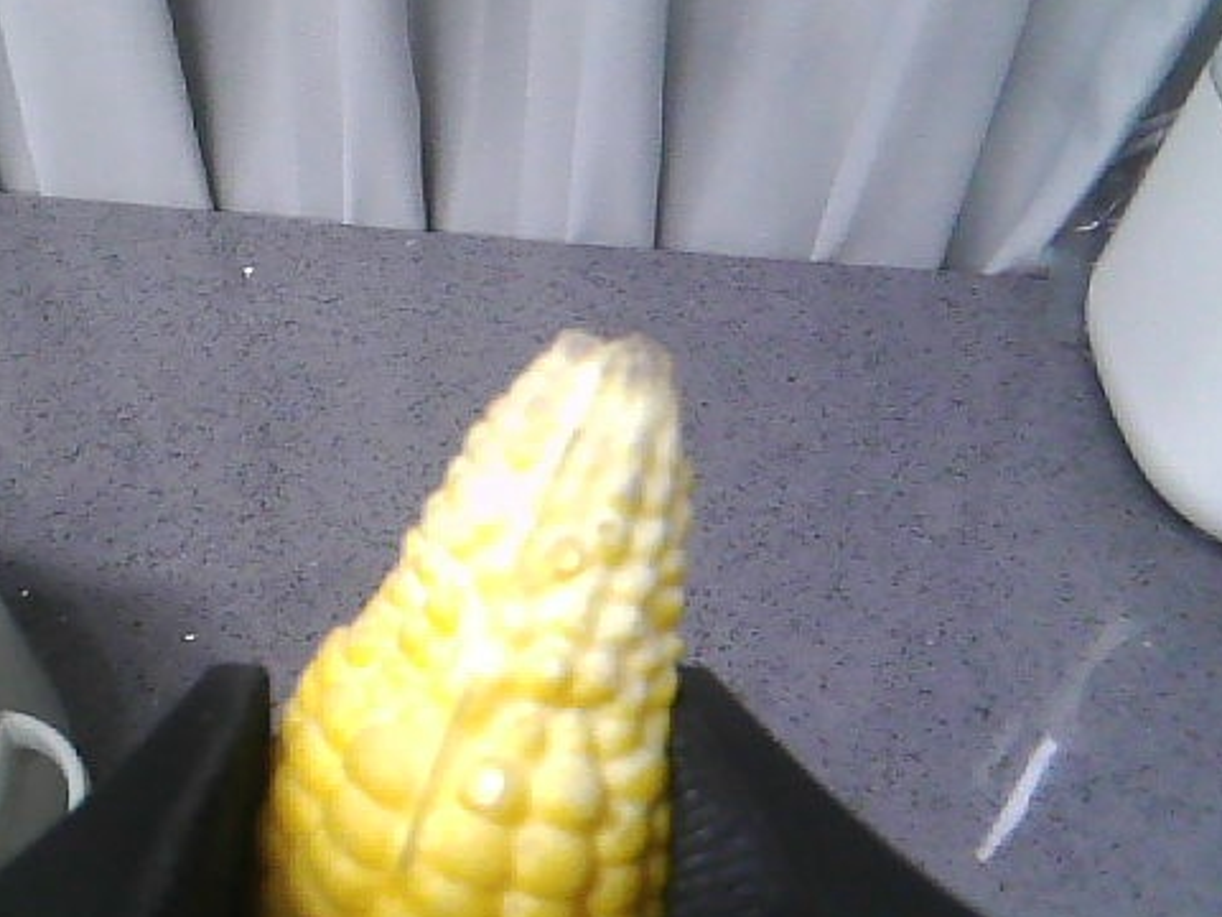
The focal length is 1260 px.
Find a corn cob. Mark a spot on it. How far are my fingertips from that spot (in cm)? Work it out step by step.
Where the fingertips would meet: at (464, 754), depth ≈ 12.0 cm
Corn cob: at (467, 821), depth ≈ 9.6 cm
Forward = object depth − fingertip depth = 9.6 − 12.0 = -2.4 cm
Right of the fingertips ≈ 0.0 cm
Down from the fingertips ≈ -0.1 cm
Distance = √(forward² + right² + down²) = √((-2.4)² + 0.0² + (-0.1)²) = 2.4 cm
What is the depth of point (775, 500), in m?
0.583
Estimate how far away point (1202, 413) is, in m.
0.525
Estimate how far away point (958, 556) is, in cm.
56.1
